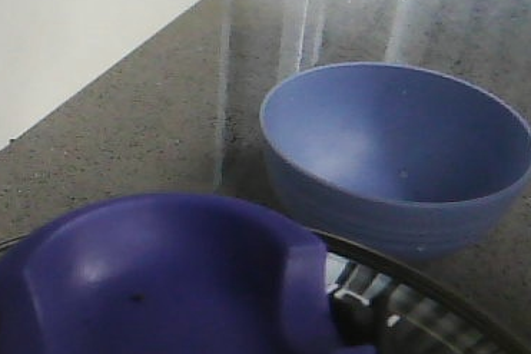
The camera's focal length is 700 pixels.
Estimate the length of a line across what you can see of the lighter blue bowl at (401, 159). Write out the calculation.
Real span ≈ 14.2 cm
Edges: (261, 112), (515, 197)
Span in the image = √((515 - 261)² + (197 - 112)²) = 268 px
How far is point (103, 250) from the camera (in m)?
0.129
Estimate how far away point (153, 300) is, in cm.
12.4
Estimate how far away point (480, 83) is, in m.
0.576
